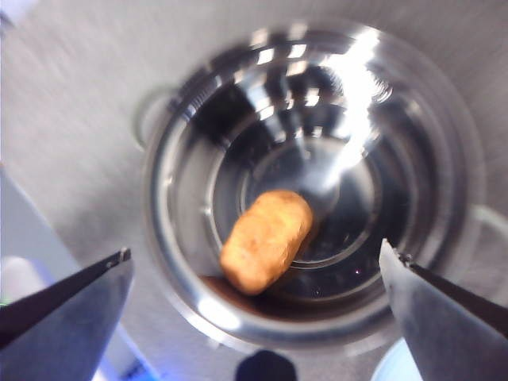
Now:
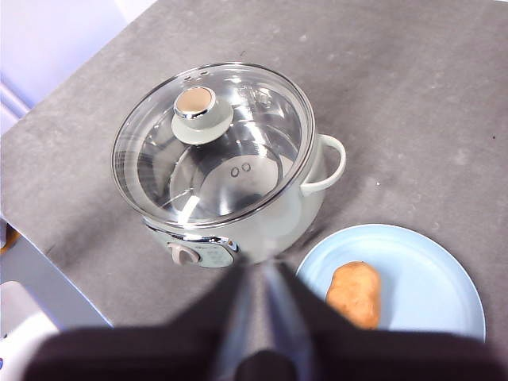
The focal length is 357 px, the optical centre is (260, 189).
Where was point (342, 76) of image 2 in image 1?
[494, 18]
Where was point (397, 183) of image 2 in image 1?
out of view
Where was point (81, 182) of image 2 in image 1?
[93, 135]
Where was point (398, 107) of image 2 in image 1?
out of view
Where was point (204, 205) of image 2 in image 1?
hidden
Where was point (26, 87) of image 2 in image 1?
out of view
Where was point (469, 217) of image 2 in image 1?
out of view
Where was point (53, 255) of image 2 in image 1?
[65, 237]
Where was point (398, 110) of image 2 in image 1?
out of view
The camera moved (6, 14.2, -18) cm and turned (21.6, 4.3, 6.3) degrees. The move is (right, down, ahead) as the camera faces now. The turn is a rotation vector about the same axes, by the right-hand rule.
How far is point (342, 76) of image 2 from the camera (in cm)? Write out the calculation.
In image 1: (494, 18)
Lens distortion: small
With the camera's turn undone = (494, 18) rotated by (-21.6, -4.3, -6.3) degrees = (426, 148)
Parallax in x = 426 - 342 = 84 px
Pixels from centre = 426 - 260 = 166 px
Depth = (focal length * move right - pixels from centre * move ahead) / parallax = (357 * 6 - 166 * (-18)) / 84 = (2142 - (-2988)) / 84 = 5130 / 84 = 61.1 cm
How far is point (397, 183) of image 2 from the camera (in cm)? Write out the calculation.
In image 1: out of view, so can't triangulate
Estimated depth: about 48.5 cm
